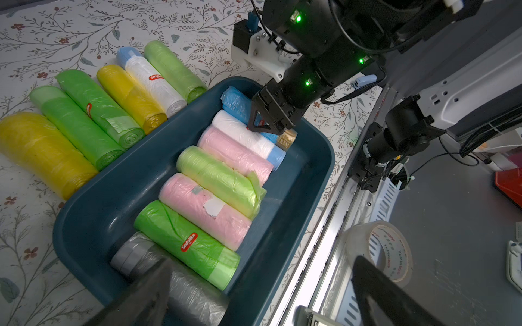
If I put my fingers on the left side of the grey roll at pixel (135, 254), from the camera's view, are they between the grey roll at pixel (135, 254) and the blue roll at pixel (236, 101)?
a) no
b) yes
Answer:
a)
If the blue roll at pixel (236, 101) tows the grey roll at pixel (135, 254) behind it, which way is the pair heading in the image, left or right?
a) right
b) left
Answer:
a)
Sorting by position in the frame with the lowest in the image listed first, which of the grey roll at pixel (135, 254) or the blue roll at pixel (236, 101) comes first?
a) the blue roll
b) the grey roll
Answer:
b)
